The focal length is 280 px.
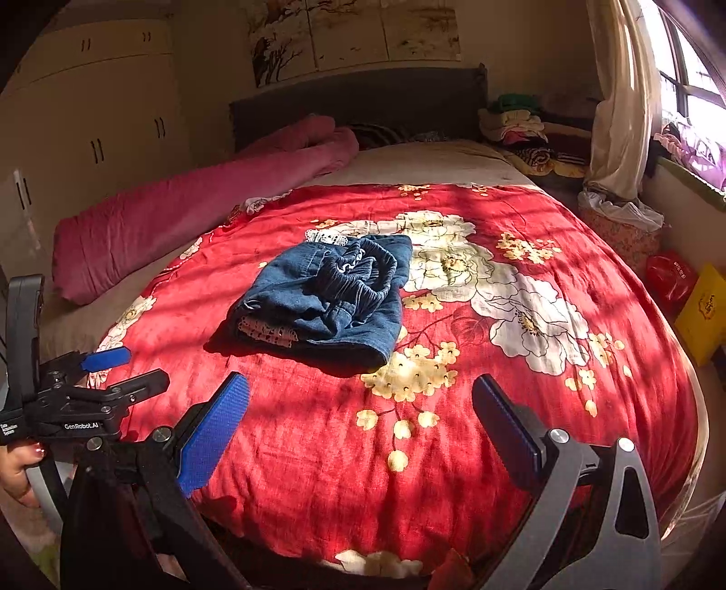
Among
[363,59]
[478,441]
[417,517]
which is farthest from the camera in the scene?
[363,59]

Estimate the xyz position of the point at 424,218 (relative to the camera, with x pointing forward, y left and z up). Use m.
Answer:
(0.523, -0.126, 0.158)

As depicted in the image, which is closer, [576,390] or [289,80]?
[576,390]

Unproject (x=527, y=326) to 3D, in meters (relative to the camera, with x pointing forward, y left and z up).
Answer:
(0.267, -0.184, -0.030)

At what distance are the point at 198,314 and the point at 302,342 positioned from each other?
20.2cm

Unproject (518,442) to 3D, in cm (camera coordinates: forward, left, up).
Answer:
(6.9, -5.0, -4.5)

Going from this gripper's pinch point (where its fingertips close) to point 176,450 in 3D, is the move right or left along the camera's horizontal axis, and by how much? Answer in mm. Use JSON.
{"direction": "left", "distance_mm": 56}

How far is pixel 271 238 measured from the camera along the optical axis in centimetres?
52.5

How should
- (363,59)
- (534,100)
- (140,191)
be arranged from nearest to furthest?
(140,191), (534,100), (363,59)

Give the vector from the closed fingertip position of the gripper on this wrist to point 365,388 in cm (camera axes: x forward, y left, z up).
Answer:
(11.5, -0.4, -4.5)

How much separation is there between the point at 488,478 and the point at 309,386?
0.180 metres

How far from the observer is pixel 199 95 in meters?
1.922

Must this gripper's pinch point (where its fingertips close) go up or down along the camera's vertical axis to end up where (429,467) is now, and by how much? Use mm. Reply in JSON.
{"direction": "down", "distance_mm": 93}

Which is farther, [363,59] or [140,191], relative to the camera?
[363,59]

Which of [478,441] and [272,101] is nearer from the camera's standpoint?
[478,441]

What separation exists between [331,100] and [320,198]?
5.666 feet

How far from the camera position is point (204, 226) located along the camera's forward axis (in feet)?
2.288

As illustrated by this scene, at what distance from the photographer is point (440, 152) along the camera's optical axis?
1.260m

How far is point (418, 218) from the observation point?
53.0cm

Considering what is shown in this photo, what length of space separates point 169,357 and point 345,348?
0.240 meters

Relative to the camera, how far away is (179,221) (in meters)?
0.638

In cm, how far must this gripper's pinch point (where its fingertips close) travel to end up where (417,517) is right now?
13.8

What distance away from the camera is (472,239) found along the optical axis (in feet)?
1.452

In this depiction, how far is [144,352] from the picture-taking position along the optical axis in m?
0.308

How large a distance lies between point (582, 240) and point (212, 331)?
622 mm

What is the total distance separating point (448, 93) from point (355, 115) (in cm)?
74.7

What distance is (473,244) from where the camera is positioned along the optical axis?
42.7cm
